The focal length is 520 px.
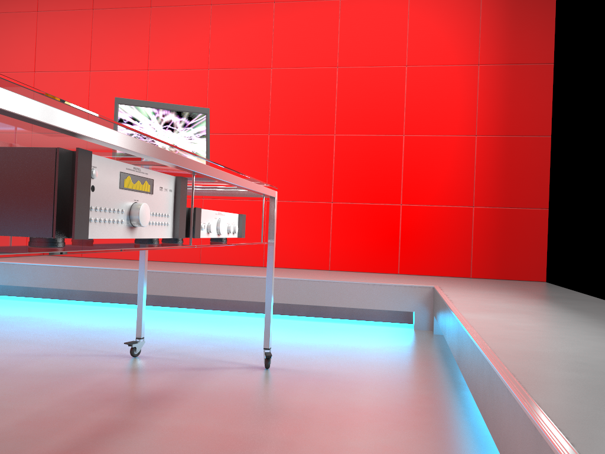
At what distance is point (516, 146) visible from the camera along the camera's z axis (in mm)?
3632

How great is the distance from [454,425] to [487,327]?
333 millimetres

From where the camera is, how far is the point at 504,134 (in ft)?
12.0

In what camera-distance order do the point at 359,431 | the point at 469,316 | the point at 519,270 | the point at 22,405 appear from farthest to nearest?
the point at 519,270 → the point at 469,316 → the point at 22,405 → the point at 359,431

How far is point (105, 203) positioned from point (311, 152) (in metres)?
3.04

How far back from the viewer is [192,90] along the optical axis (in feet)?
13.3

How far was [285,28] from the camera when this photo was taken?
155 inches

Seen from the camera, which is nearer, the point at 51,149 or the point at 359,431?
the point at 51,149

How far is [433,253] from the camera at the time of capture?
3.72 meters

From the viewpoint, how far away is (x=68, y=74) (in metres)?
4.25

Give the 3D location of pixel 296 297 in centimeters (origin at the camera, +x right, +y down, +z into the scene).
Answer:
(-3, 41, 307)

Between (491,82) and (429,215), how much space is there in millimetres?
1020

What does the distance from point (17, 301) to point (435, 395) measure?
2.82m

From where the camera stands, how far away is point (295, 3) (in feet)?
12.9

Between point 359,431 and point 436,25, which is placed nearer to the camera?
point 359,431

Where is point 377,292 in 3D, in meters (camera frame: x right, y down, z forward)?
(0.43, 0.37, 2.99)

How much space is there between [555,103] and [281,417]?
3037 mm

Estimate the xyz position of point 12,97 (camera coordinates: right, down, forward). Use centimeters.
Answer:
(-35, -15, 63)

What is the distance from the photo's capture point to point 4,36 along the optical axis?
172 inches

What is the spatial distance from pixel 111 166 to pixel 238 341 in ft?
5.40

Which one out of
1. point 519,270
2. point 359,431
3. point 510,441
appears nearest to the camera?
point 510,441

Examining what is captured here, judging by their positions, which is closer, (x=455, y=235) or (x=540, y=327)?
(x=540, y=327)

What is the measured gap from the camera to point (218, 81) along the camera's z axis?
4.02m
